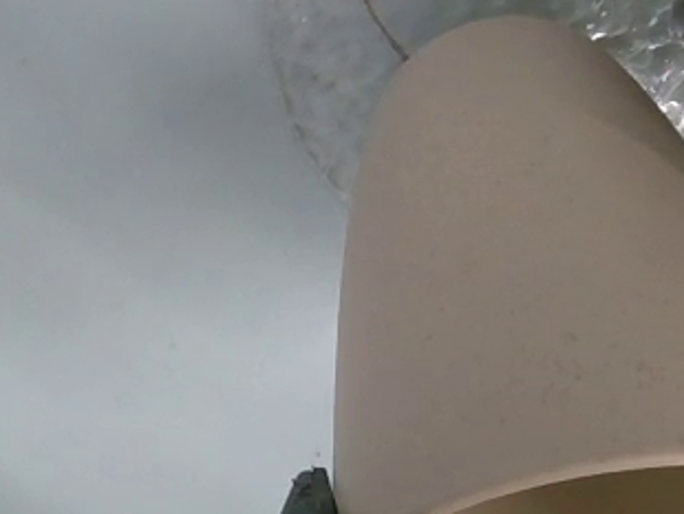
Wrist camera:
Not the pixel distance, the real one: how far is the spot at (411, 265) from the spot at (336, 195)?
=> 9.0 centimeters
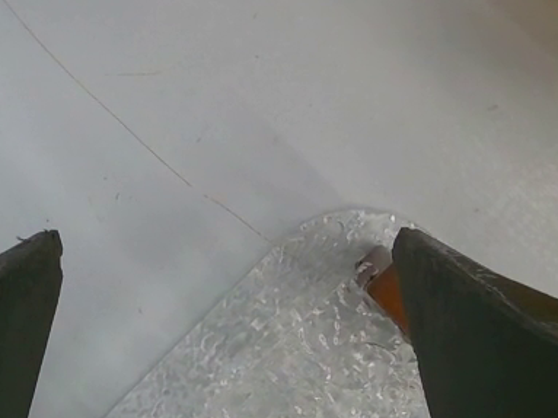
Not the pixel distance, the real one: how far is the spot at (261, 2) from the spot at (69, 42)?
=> 11.6 centimeters
